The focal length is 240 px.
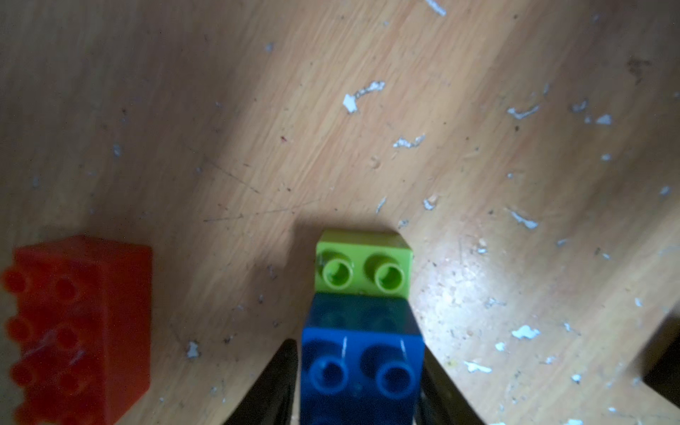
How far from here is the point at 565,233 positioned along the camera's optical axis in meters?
0.10

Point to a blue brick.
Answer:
(363, 368)

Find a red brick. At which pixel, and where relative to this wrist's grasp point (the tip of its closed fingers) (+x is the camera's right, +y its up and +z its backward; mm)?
(81, 324), offset (-88, 17, 17)

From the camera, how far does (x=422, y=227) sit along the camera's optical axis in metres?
0.09

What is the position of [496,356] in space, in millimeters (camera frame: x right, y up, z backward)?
(64, -57, -103)

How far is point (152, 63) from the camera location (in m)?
0.09

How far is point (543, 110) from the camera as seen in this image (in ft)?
0.29

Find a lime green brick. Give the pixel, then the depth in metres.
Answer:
(363, 268), 0.078 metres

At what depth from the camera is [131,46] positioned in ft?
0.28

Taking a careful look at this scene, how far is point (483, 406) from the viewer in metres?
0.11

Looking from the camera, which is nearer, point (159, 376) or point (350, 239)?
point (350, 239)

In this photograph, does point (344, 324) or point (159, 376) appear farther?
point (159, 376)

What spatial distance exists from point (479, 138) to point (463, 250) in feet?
0.13

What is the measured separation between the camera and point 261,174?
3.57 inches

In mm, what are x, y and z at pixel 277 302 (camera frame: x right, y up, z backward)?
(-29, -34, -98)

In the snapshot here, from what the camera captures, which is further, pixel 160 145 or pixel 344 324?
pixel 160 145

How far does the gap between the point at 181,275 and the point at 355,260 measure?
0.07m

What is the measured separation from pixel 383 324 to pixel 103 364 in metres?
0.10

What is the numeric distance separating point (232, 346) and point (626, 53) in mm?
184

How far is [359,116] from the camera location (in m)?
0.09
